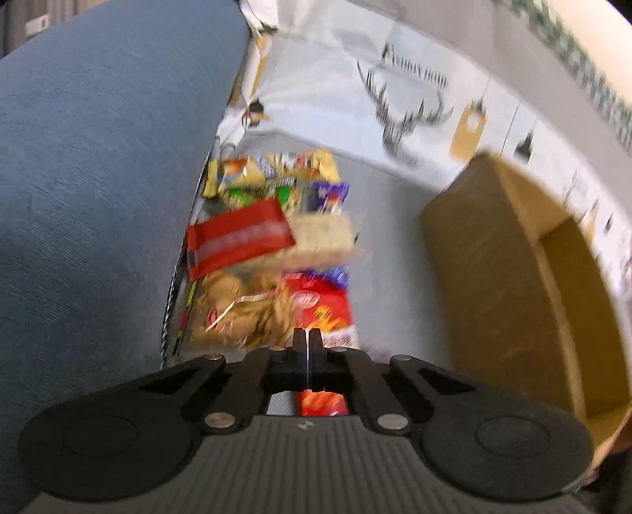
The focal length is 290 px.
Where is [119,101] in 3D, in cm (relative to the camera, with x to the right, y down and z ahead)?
(-8.7, -7.5, 9.9)

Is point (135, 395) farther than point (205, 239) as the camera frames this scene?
No

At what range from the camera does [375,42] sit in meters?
0.368

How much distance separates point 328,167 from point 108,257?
0.208 meters

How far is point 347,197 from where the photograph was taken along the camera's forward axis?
0.335m

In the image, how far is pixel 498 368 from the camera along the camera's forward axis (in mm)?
206

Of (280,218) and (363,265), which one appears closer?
(280,218)

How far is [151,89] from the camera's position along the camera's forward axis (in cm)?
12.1

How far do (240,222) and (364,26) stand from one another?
39.6 centimetres

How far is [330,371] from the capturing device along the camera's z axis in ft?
0.320

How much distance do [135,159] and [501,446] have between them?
16.1 cm

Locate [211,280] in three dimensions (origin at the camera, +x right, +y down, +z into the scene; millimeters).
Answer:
(-65, 10, 189)

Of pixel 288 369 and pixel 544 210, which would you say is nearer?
pixel 288 369

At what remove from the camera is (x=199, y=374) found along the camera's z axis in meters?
0.078

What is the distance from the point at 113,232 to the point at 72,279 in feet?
0.095

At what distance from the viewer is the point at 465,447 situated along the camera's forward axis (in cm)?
4.6

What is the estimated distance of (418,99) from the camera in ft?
1.403
